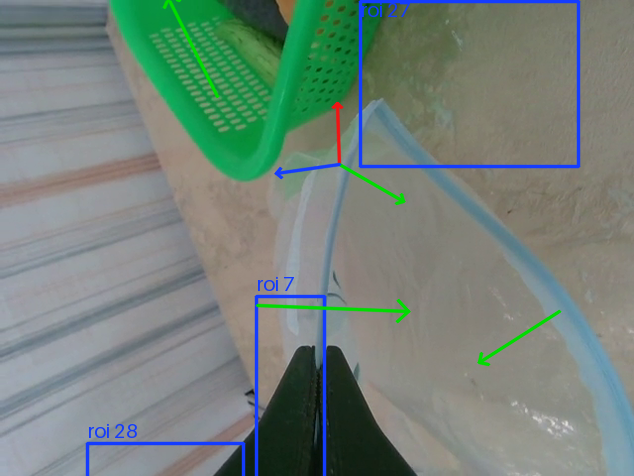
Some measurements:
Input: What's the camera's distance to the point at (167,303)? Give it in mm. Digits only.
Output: 698
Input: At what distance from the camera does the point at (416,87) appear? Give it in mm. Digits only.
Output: 249
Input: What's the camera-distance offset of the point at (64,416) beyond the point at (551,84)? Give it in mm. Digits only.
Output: 396
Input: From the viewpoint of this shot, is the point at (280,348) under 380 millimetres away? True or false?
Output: false
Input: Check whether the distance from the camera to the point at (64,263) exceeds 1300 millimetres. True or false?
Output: false
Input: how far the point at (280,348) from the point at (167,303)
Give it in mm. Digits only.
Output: 266
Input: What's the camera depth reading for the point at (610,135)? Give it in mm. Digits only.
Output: 181
